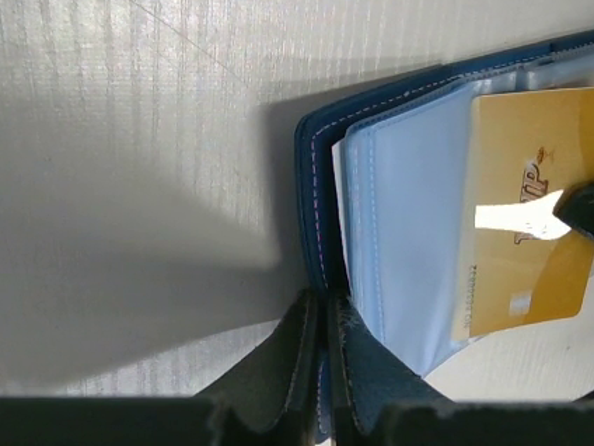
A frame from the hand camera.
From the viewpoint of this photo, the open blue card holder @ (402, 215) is 14 cm away.
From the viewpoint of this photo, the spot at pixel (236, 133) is 12 cm away.
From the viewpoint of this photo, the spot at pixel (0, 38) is 9 cm away.
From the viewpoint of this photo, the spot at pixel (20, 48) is 9 cm away.
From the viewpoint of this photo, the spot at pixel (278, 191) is 13 cm away.
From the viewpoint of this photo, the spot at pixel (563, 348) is 26 cm away.
